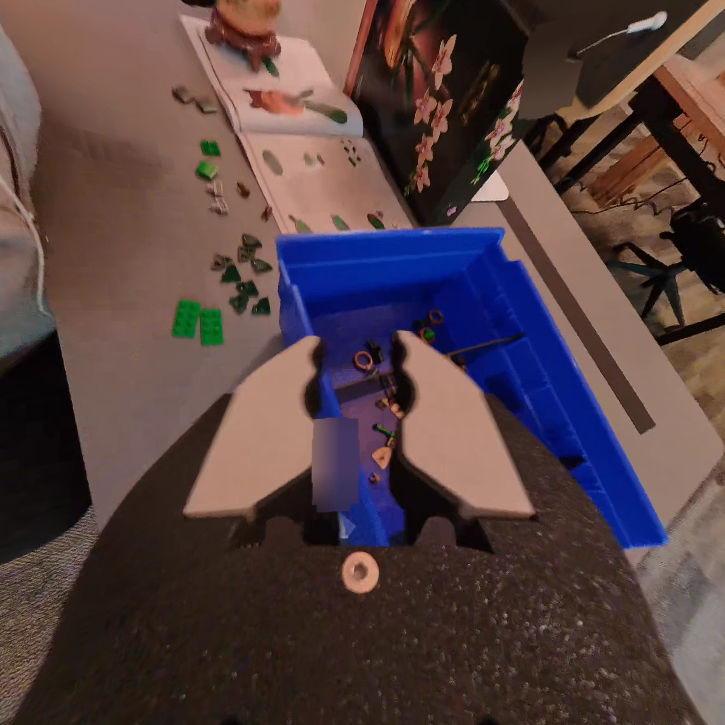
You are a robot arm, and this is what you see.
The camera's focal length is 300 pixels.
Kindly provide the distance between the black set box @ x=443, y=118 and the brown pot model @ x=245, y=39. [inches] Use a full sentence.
Measured point to point, the black set box @ x=443, y=118 and the brown pot model @ x=245, y=39 are 10.8 inches apart.

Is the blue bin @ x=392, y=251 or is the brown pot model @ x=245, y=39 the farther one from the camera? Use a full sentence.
In terms of distance to the camera, between the blue bin @ x=392, y=251 and the brown pot model @ x=245, y=39 the larger belongs to the brown pot model.

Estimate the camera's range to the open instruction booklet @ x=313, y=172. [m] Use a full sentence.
The open instruction booklet @ x=313, y=172 is at a depth of 0.373 meters.

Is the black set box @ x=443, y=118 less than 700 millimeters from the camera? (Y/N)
Y.

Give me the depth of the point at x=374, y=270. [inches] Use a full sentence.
The distance between the lens and the point at x=374, y=270 is 10.4 inches.

